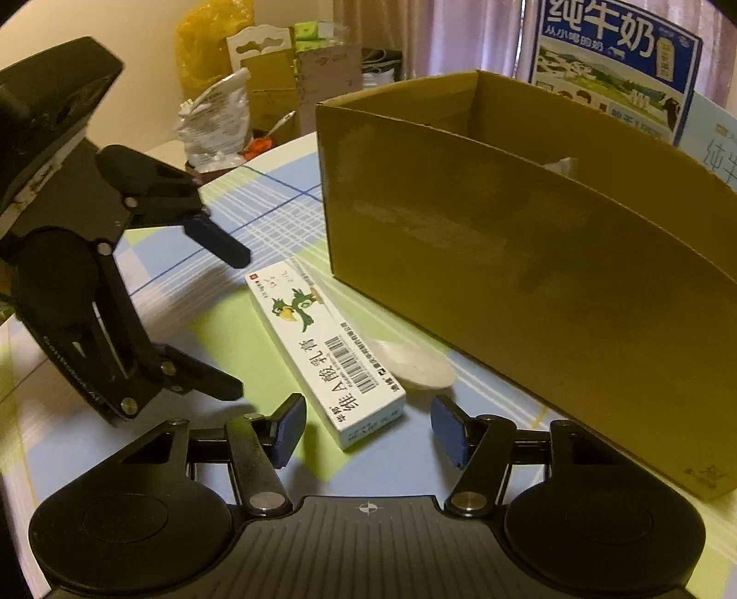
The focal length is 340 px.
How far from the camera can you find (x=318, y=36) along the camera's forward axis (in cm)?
98.2

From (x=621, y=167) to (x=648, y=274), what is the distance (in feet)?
0.688

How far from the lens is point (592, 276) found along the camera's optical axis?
0.117m

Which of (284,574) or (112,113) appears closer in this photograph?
(284,574)

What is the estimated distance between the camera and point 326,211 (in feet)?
0.674

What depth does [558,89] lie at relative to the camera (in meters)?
0.334

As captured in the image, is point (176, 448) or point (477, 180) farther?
point (477, 180)

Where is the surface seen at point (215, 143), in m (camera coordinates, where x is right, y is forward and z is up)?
(-0.480, 0.911, 0.549)

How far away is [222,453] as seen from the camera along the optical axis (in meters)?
0.081

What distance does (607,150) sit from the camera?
223mm

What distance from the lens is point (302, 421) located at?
13.2 cm

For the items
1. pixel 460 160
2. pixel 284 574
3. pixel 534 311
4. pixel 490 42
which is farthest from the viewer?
pixel 490 42

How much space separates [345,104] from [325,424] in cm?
17.4

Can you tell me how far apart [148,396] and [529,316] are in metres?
0.175

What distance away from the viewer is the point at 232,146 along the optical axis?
0.935 m

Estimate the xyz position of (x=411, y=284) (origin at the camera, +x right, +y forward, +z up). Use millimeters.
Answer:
(25, 197, 19)

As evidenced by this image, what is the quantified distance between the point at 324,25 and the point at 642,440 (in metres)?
1.483

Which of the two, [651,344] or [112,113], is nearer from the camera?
[651,344]

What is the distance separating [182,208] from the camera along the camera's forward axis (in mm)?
179

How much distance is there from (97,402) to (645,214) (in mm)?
404

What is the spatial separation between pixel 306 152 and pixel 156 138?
4.500 ft

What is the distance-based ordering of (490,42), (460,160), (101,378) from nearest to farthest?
(101,378)
(460,160)
(490,42)

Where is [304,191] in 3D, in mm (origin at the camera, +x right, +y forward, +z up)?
(-65, 331, 129)
